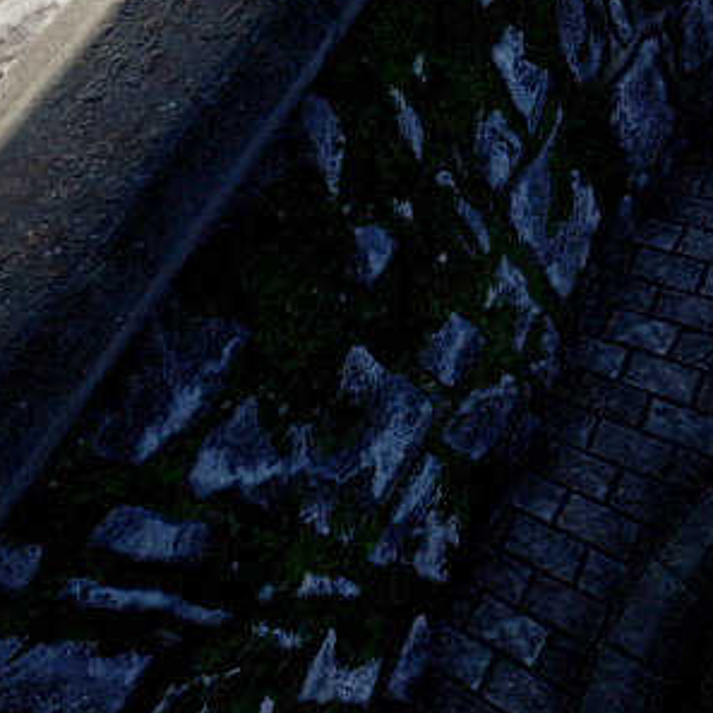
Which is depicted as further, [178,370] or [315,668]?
[315,668]

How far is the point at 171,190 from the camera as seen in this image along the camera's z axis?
153 centimetres

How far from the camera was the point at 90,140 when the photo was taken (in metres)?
1.46

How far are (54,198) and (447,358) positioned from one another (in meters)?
1.71

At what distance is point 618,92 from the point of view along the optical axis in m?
3.17

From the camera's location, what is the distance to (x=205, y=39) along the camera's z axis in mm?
1502

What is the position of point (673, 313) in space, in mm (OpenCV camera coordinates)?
(1554, -208, 3552)

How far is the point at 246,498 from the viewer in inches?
91.5

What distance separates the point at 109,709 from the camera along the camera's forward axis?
7.26 ft

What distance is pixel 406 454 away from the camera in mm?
2882

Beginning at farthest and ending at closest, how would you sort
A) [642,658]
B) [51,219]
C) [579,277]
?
[579,277]
[642,658]
[51,219]

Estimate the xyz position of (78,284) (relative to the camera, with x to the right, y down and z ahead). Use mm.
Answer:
(-476, -138, 1460)

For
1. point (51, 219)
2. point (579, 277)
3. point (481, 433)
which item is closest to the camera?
point (51, 219)

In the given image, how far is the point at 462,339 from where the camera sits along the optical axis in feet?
9.58

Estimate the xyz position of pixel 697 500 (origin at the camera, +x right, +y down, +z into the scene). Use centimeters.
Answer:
(138, 58, 299)

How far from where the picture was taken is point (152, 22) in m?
1.49

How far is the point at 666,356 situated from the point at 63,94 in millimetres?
2894

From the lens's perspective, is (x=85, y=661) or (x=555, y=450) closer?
(x=85, y=661)

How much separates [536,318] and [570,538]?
98 cm

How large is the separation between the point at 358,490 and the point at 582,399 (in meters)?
1.41

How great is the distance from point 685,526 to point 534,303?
3.55ft

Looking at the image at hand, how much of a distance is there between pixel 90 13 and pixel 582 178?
90.8 inches

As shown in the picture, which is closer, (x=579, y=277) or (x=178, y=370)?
(x=178, y=370)
